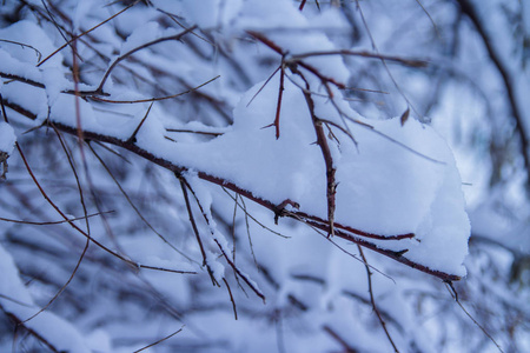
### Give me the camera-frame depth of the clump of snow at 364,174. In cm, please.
around 34.1 centimetres

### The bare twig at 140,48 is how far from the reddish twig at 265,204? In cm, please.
around 14.1 centimetres

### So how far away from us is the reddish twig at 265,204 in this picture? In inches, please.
around 12.9 inches

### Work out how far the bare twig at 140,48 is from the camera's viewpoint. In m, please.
around 0.300 metres

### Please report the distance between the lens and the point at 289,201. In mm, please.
around 312 millimetres

